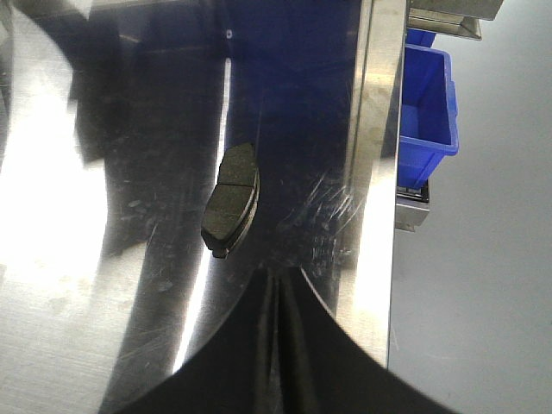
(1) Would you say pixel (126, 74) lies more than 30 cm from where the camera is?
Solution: Yes
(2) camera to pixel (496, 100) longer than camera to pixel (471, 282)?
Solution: Yes
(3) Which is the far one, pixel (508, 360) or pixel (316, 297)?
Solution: Pixel (508, 360)
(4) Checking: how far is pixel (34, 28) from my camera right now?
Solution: 53.5 cm
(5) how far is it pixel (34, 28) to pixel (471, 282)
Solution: 110.4 cm
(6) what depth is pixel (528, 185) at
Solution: 128.1 cm
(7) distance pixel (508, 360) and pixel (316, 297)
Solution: 113.3 cm
